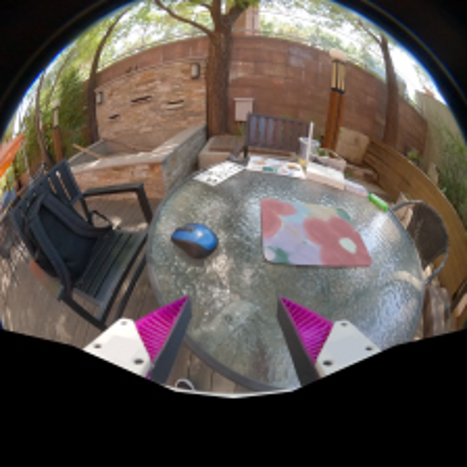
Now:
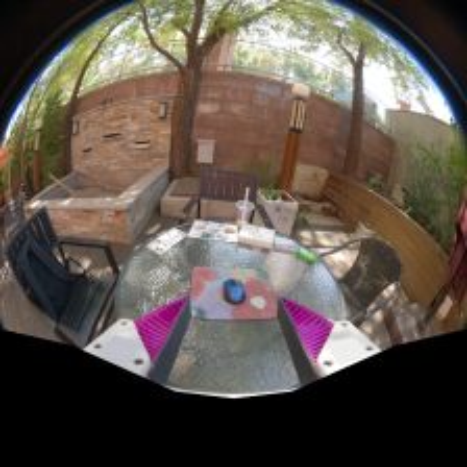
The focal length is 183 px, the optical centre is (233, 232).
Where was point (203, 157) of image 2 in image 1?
[241, 115]
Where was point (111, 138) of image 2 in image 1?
[140, 101]
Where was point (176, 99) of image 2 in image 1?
[207, 59]
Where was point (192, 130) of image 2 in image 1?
[228, 89]
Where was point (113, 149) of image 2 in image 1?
[143, 111]
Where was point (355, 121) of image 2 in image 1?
[392, 93]
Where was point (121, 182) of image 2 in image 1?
[154, 142]
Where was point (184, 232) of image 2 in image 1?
[241, 165]
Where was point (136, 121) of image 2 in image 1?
[166, 83]
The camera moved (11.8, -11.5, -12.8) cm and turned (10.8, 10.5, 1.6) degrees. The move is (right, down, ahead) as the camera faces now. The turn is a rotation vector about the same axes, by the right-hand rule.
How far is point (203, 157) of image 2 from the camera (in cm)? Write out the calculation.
Same point in image 1: (241, 115)
Lens distortion: too large to triangulate
Depth: about 315.8 cm
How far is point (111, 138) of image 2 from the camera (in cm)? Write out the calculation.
Same point in image 1: (140, 101)
Lens distortion: too large to triangulate
Depth: about 259.6 cm
